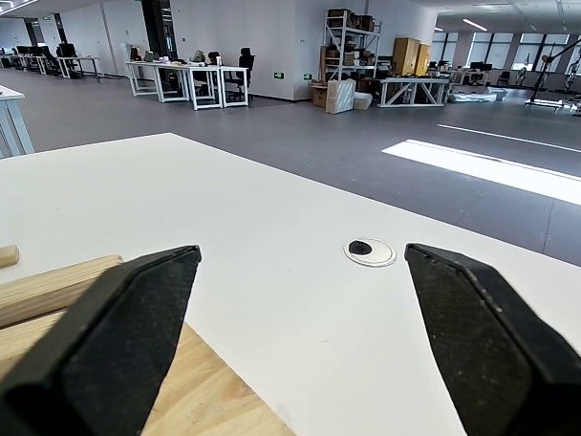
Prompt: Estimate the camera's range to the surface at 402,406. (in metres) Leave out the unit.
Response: 0.175

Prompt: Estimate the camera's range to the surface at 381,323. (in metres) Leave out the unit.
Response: 0.235

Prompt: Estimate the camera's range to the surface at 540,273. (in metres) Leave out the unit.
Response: 0.293

